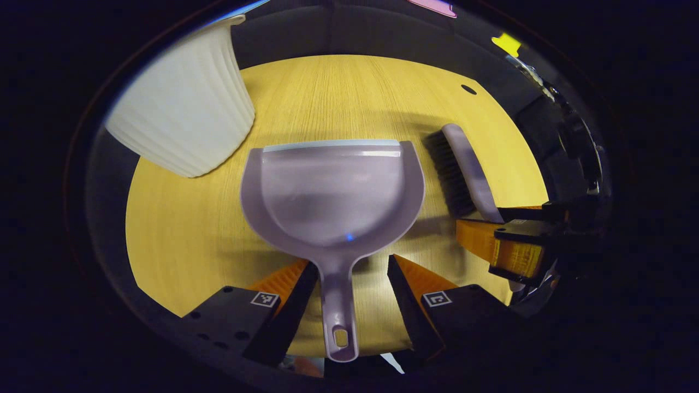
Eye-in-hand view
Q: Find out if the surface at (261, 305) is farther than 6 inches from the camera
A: No.
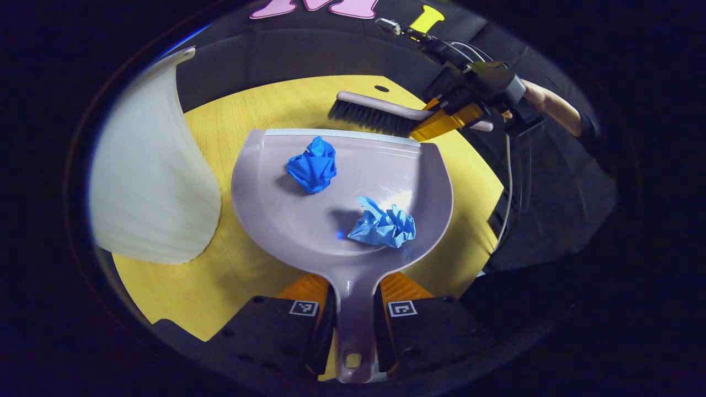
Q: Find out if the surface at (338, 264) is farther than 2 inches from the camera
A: Yes.
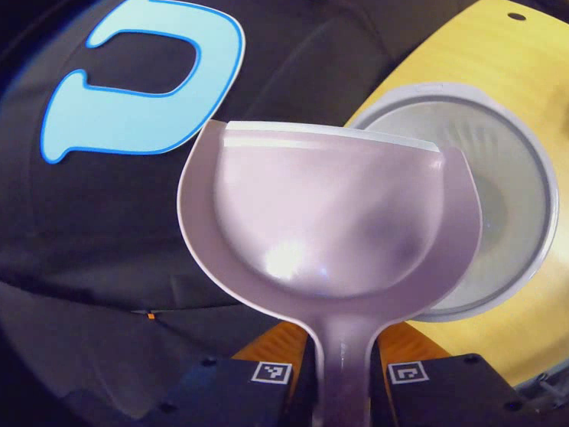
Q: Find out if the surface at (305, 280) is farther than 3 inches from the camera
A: Yes.
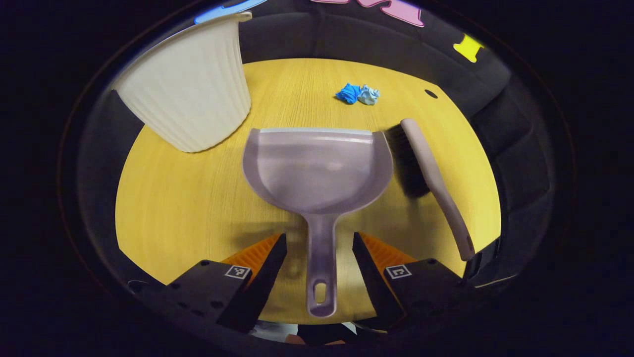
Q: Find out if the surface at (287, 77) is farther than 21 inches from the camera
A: No.
